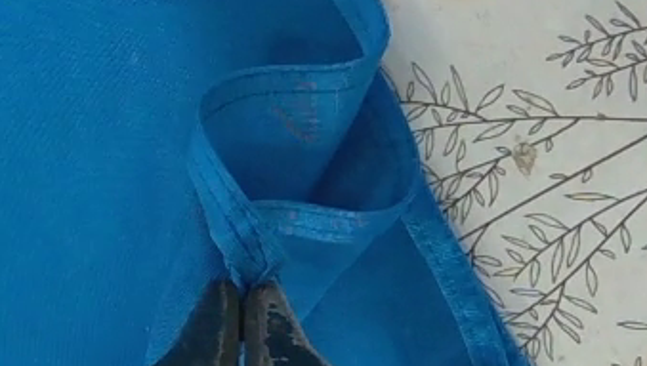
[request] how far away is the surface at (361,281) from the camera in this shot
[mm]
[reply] It's roughly 197 millimeters from the lens.
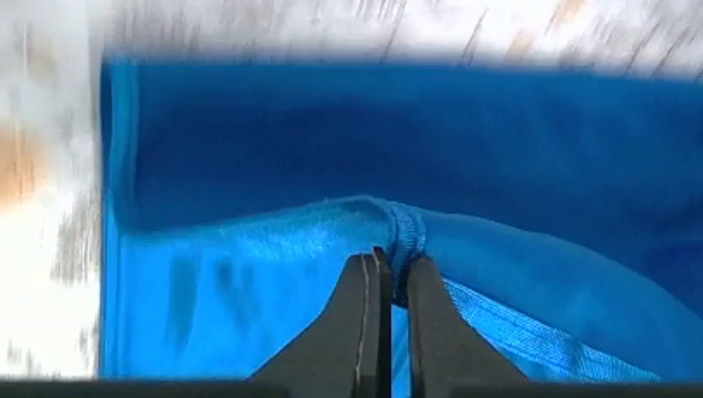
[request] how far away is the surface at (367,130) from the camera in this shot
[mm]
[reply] It's roughly 315 millimeters from the lens.
